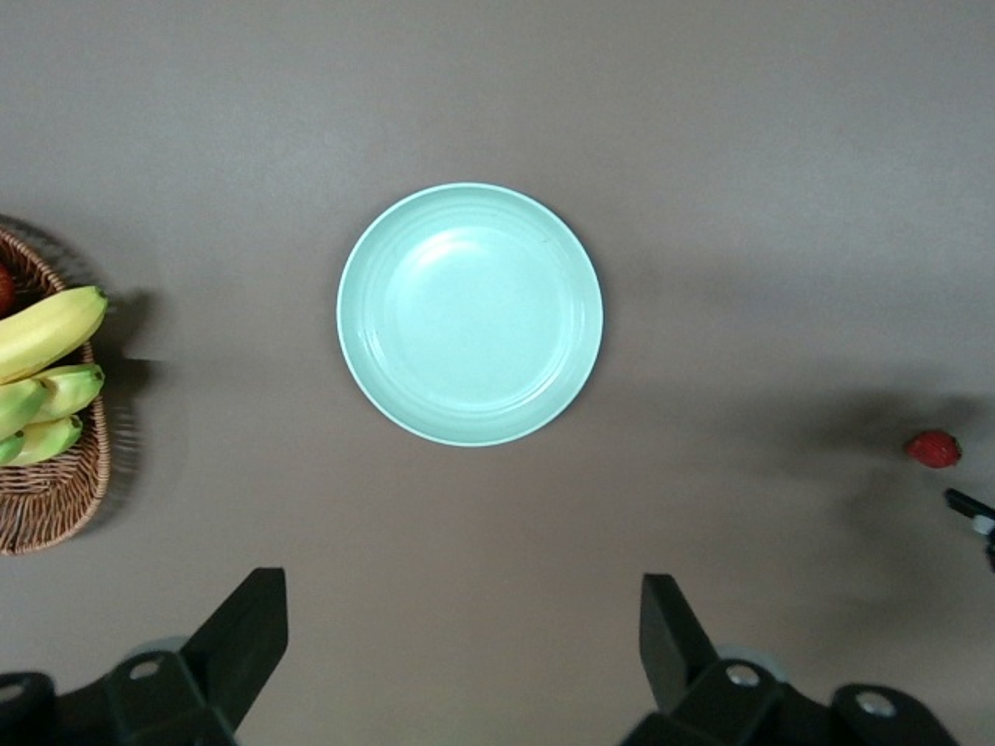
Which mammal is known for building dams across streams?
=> The beaver.
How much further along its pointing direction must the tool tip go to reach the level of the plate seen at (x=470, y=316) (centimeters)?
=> About 31.6 cm.
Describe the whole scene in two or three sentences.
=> A pale turquoise round plate sits empty on a plain grey surface, with a wicker basket holding yellow-green bananas at the left edge. A small red strawberry lies on the right near a black object that is partly out of view. Two black gripper fingers reach in from the bottom of the photo.
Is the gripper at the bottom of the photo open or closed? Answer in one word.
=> Open
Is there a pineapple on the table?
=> No, there isn't.
